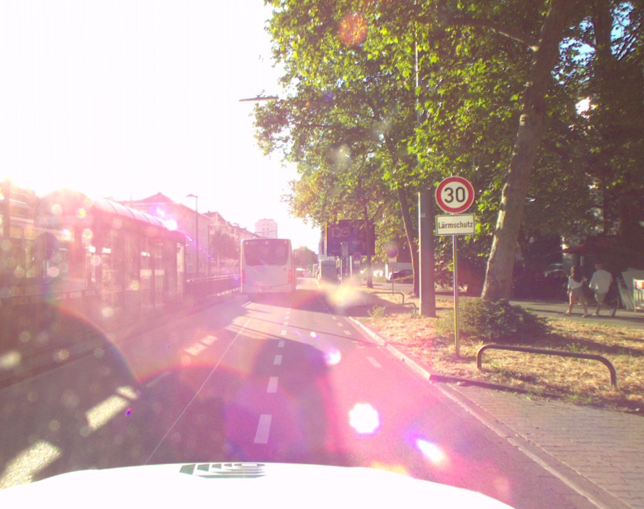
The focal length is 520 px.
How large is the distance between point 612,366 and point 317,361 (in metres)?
4.07

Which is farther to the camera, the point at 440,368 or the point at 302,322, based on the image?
the point at 302,322

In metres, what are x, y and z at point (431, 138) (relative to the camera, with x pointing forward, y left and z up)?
(11.37, -2.07, 2.33)

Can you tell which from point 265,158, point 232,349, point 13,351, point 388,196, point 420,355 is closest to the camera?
point 13,351

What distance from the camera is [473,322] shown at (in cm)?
1121

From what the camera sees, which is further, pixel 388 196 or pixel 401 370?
pixel 388 196

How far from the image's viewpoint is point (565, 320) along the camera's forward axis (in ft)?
52.1

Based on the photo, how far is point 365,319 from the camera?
50.2 feet

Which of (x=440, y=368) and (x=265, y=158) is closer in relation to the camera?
(x=440, y=368)

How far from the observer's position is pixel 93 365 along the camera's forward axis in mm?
7635

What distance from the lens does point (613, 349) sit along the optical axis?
980cm

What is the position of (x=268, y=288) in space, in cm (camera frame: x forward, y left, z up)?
(2506, 272, -159)

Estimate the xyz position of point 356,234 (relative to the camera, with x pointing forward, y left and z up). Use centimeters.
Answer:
(4271, -231, 154)

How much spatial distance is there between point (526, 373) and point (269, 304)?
53.6 ft

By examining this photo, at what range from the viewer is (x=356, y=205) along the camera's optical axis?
1573 inches

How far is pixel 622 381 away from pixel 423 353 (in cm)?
307

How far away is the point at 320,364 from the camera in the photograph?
8640 mm

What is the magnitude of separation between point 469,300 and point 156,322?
7.59 meters

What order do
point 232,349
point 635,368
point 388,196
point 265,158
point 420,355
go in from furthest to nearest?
point 388,196, point 265,158, point 232,349, point 420,355, point 635,368

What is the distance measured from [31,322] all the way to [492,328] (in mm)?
8441

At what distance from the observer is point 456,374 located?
25.0 ft

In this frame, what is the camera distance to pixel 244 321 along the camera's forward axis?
50.2 ft

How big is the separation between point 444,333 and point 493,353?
2047 mm
